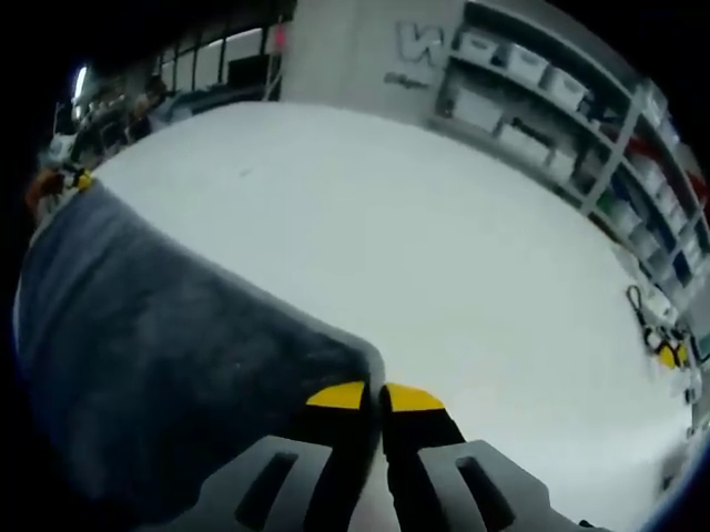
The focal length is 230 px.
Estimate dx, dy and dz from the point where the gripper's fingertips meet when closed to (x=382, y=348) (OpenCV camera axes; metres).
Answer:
(-0.003, -0.011, 0.014)

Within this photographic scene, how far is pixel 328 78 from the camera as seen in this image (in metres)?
1.779

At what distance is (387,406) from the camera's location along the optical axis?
8.9cm

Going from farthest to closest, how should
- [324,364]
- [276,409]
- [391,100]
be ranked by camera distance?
[391,100] > [324,364] > [276,409]

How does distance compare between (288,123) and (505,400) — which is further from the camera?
(288,123)

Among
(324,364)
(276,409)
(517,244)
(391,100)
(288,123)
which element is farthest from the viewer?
(391,100)

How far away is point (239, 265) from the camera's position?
161 millimetres

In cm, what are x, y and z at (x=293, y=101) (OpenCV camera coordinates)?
(-85.2, -196.8, 200.2)

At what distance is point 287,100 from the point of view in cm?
199.4

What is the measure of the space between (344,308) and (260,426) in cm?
9.2

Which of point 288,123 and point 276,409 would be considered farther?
point 288,123

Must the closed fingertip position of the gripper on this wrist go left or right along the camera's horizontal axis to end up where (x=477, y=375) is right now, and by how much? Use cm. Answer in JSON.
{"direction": "right", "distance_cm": 6.2}

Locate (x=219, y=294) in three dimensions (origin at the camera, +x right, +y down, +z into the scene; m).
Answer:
(-0.100, 0.012, 0.134)

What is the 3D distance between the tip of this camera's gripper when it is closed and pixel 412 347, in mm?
26

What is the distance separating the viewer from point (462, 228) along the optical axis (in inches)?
9.89

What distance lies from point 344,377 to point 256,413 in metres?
0.051

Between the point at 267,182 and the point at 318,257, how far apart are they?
14.2cm

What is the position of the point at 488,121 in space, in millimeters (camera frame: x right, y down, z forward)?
(965, -1259, 1422)

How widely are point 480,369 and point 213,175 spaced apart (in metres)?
0.364

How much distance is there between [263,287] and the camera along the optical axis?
15.3 cm

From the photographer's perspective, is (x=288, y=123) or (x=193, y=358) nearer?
(x=193, y=358)

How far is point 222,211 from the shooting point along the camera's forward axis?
0.653 feet

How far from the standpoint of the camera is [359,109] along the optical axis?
2.001 m

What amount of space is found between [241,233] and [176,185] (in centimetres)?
17.3

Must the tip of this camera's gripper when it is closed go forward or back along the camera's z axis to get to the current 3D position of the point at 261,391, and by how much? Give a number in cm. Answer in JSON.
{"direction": "back", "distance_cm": 2.5}

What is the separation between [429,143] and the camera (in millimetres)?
499

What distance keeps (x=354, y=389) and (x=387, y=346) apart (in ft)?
0.163
